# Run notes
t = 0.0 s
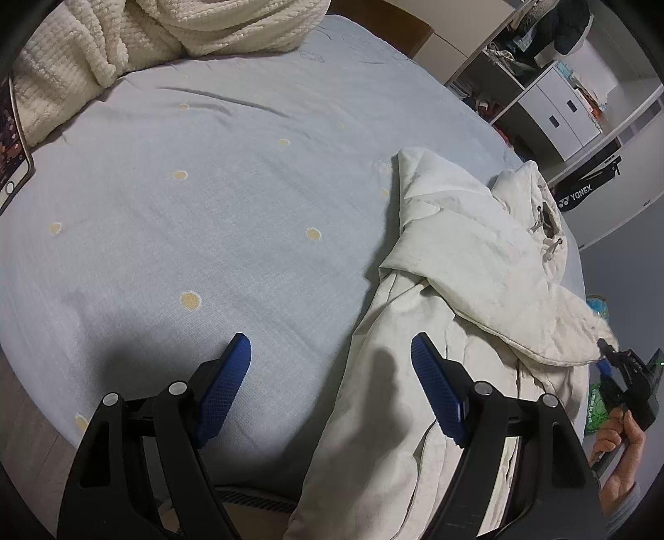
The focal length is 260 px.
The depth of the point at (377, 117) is 32.4 cm.
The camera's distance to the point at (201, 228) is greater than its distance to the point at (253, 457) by 3.9 cm.
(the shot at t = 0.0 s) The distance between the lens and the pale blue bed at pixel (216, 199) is 15.7 cm.
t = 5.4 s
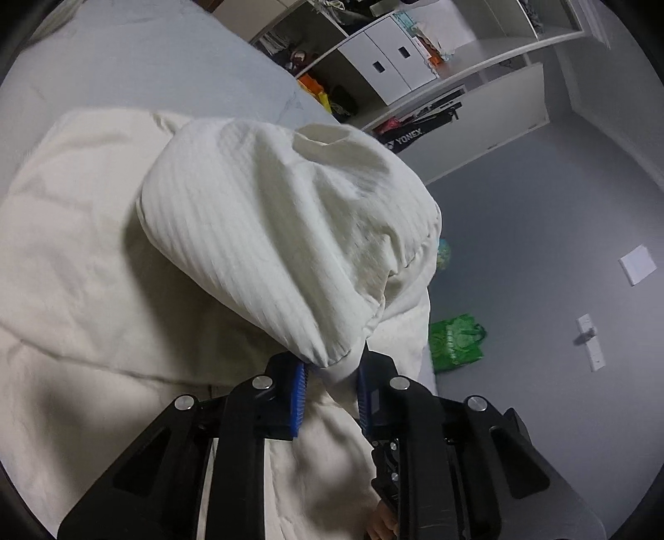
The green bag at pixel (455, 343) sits 129.2 cm from the camera.
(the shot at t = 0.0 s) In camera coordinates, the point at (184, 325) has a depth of 11.8 cm.
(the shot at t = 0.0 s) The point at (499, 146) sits 66.4 cm from the camera.
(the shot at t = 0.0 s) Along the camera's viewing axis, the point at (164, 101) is 17.0 cm out.
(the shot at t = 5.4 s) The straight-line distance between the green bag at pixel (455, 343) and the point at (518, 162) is 159.8 cm.
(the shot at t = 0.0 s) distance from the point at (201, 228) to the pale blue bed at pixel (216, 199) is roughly 2.6 cm
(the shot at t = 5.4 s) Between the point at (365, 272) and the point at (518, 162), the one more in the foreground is the point at (365, 272).
